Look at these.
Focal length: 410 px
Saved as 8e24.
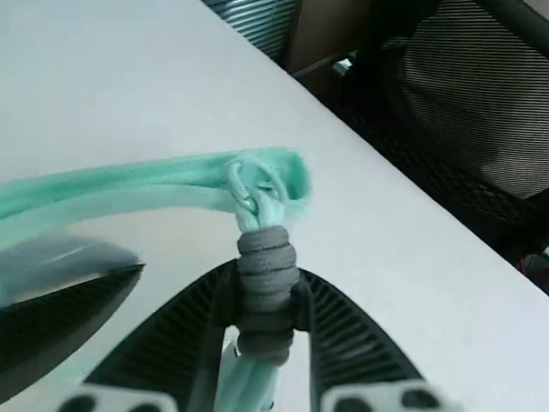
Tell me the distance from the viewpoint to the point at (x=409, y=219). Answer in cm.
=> 46.6
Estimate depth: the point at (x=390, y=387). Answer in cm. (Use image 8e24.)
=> 8.3
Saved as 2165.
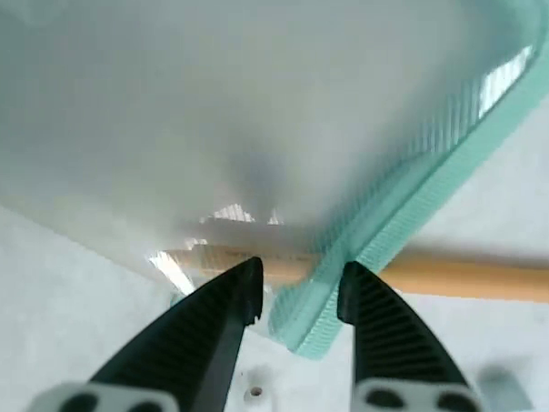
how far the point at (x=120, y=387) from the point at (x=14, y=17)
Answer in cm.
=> 9.6
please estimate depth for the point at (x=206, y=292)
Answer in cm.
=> 11.0
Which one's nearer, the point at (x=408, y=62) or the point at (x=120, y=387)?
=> point at (x=120, y=387)
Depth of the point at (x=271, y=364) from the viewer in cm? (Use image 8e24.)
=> 13.1
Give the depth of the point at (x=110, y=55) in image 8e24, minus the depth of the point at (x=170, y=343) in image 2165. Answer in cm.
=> 35.4
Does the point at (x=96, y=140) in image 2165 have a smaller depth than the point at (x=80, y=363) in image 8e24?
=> yes
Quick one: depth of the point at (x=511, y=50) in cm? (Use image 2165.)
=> 11.4
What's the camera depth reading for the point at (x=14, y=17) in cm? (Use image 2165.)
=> 10.8
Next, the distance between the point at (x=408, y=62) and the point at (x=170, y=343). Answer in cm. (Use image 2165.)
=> 9.7
